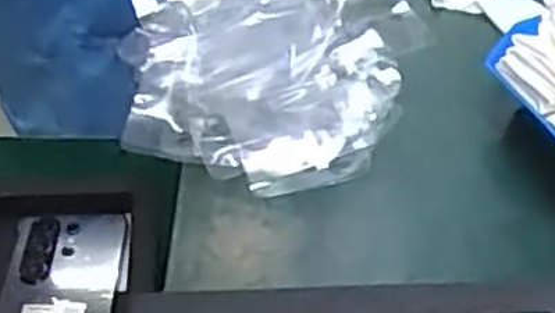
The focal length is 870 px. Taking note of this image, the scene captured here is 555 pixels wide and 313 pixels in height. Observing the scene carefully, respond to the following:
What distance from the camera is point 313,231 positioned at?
49.2 cm

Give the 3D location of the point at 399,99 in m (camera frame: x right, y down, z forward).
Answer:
(0.081, -0.038, 0.570)

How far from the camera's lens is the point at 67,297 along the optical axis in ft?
2.023

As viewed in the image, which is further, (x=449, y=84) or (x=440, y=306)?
(x=449, y=84)

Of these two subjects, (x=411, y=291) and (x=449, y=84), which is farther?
(x=449, y=84)

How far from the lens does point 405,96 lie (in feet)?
1.883

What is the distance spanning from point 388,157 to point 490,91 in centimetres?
9.5

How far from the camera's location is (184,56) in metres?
0.584

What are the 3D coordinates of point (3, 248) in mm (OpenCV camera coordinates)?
(-202, 68, 654)

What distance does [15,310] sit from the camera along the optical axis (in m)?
0.609

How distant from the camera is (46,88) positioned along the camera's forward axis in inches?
42.40

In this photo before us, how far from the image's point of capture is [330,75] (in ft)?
1.879

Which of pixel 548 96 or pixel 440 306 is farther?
pixel 548 96

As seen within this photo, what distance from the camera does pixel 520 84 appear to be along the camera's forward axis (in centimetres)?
50.9

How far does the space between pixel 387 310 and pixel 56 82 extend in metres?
0.729

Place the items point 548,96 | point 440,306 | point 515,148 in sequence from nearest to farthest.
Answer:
1. point 440,306
2. point 548,96
3. point 515,148

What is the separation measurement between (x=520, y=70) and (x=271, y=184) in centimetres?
16.2

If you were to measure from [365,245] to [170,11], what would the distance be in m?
0.233

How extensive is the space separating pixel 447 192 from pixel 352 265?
7.7cm

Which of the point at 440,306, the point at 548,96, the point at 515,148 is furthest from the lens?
the point at 515,148

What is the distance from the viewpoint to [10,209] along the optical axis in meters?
0.660

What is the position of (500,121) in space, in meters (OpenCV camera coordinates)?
(0.146, -0.023, 0.562)

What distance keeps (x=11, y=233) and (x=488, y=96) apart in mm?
360
